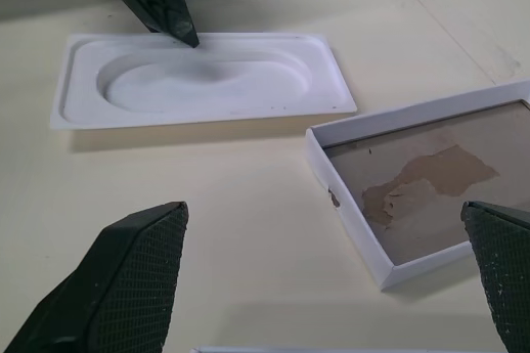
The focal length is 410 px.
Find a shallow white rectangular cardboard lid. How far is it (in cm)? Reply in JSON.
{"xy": [119, 80], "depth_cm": 27.0}
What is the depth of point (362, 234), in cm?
19.9
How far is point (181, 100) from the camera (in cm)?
26.3
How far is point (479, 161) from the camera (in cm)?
26.0
